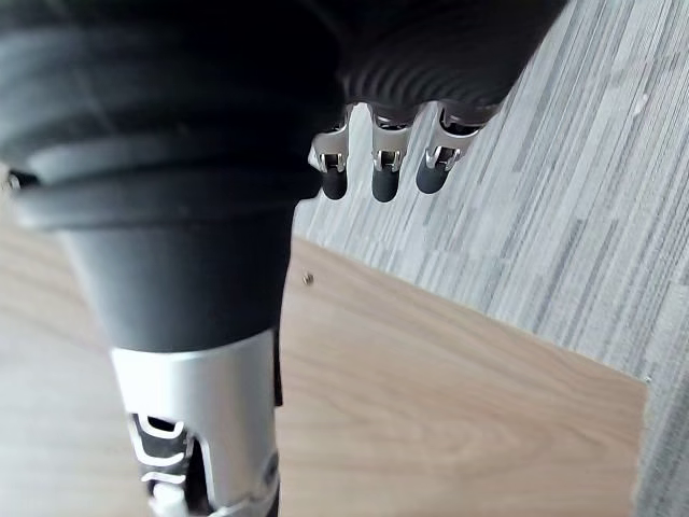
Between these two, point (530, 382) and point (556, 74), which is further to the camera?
point (556, 74)

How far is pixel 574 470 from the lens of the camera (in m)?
0.44

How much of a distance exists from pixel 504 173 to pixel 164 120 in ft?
3.46

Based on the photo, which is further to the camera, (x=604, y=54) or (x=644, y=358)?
(x=604, y=54)

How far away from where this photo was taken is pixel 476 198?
0.99 meters

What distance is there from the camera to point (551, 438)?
1.376 feet

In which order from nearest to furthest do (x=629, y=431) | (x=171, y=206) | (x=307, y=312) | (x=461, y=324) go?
(x=171, y=206)
(x=307, y=312)
(x=461, y=324)
(x=629, y=431)

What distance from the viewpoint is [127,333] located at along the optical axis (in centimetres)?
5.8

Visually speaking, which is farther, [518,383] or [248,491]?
[518,383]

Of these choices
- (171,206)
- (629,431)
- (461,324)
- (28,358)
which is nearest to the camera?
(171,206)

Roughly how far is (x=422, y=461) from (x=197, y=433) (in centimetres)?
33.5

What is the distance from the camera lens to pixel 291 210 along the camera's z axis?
0.06 meters

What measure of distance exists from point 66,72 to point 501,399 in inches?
17.86

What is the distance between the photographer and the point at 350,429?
0.30 metres

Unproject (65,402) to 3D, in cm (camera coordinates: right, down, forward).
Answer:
(-17.9, 8.7, 21.2)

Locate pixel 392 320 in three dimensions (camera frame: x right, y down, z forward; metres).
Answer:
(0.058, 0.050, 0.330)

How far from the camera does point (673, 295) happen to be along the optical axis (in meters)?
0.54

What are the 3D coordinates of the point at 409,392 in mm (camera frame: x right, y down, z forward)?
(76, 124, 331)

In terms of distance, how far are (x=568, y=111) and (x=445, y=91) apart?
3.277 feet

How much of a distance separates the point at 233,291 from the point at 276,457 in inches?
1.68

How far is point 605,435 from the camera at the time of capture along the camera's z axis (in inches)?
18.78

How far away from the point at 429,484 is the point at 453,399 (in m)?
0.09

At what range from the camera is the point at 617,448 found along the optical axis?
488 millimetres
